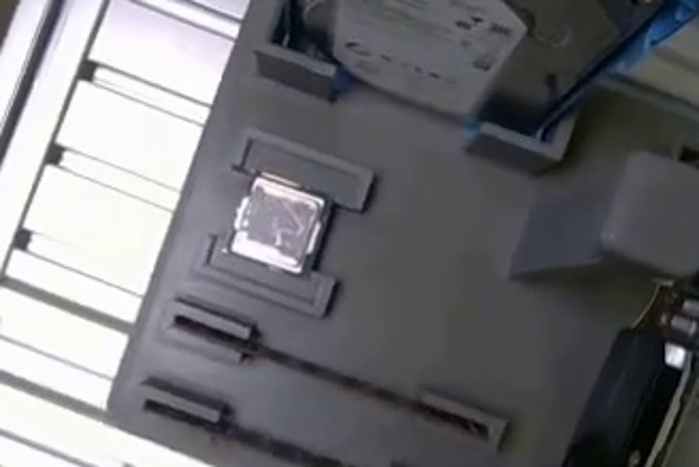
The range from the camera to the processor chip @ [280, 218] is 35 cm.
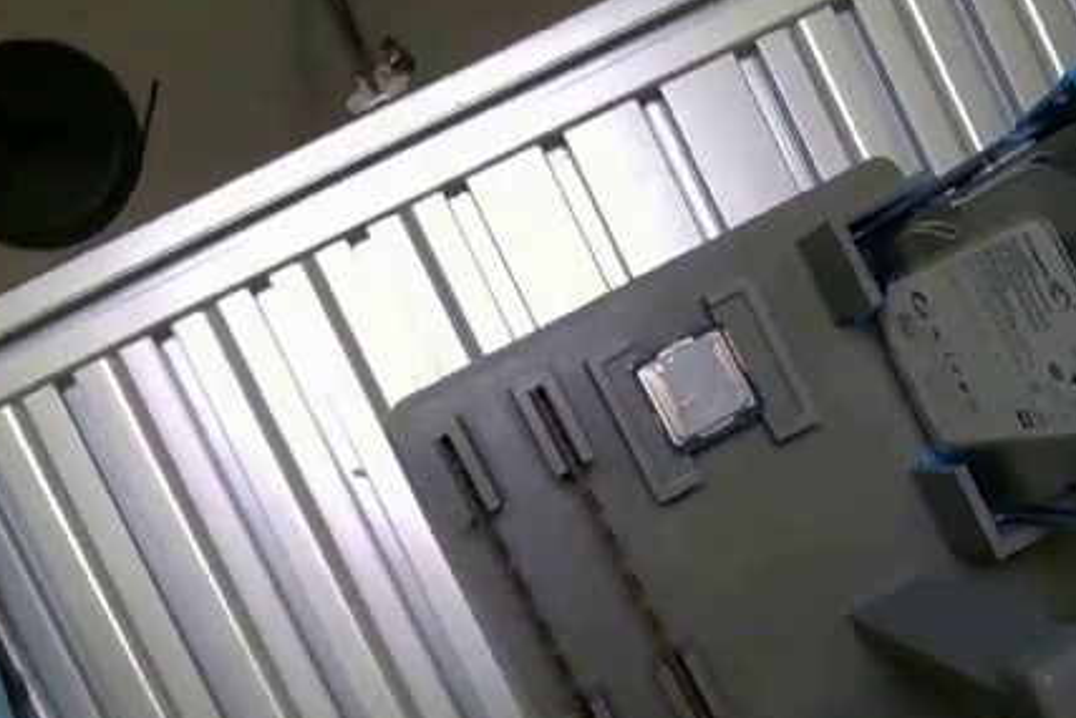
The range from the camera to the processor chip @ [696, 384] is 35 cm.
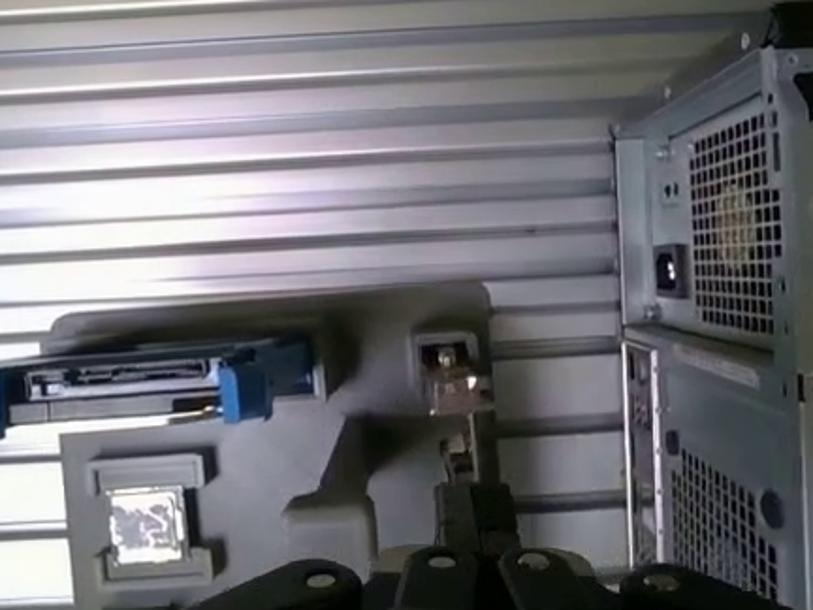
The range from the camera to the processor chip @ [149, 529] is 36 cm.
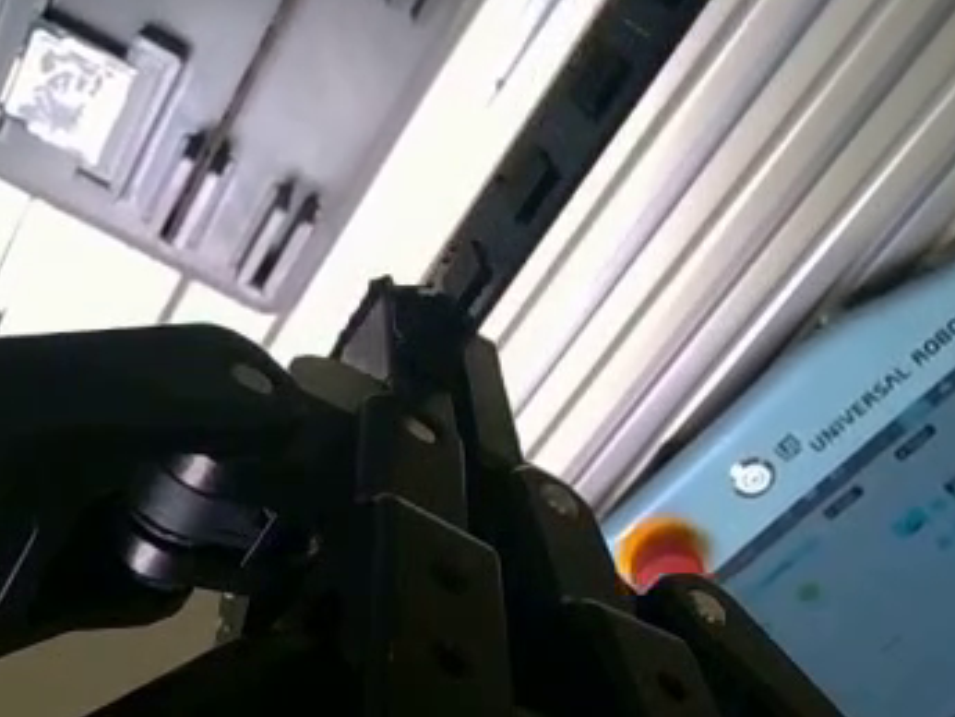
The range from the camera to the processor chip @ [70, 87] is 37 cm.
